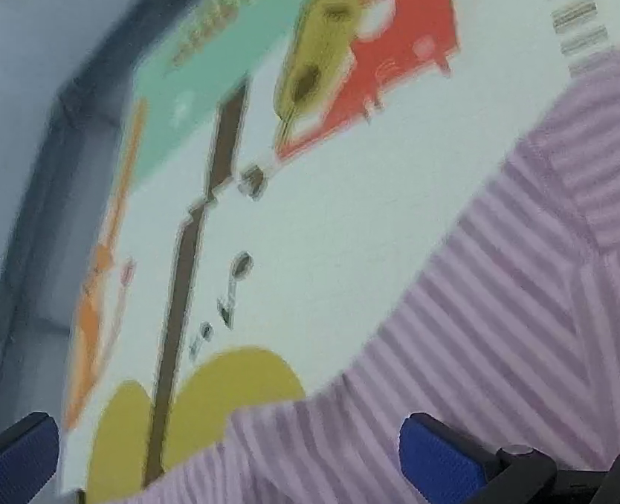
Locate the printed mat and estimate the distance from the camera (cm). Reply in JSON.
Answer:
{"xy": [383, 173], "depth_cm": 22.9}

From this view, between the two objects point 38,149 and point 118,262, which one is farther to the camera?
point 38,149

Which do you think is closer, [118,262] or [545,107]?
[545,107]

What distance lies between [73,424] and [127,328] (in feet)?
0.39

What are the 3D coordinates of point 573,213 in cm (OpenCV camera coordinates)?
(7.6, -1.2, 14.7)

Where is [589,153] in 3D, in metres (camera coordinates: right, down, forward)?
(0.084, -0.030, 0.150)

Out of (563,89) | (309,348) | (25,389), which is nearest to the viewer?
(563,89)

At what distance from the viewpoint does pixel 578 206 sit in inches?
5.78

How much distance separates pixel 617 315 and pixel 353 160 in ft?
0.49

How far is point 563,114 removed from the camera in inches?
6.27

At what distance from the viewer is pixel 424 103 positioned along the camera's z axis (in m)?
0.23

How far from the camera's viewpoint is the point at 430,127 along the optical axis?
0.22m

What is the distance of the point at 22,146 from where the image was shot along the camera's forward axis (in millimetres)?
1480

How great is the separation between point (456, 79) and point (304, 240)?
9.8 centimetres

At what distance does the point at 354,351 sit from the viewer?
0.20m

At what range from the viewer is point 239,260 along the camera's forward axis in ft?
0.93

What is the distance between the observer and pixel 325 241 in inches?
9.40

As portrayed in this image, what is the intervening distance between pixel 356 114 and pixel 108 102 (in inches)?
63.76
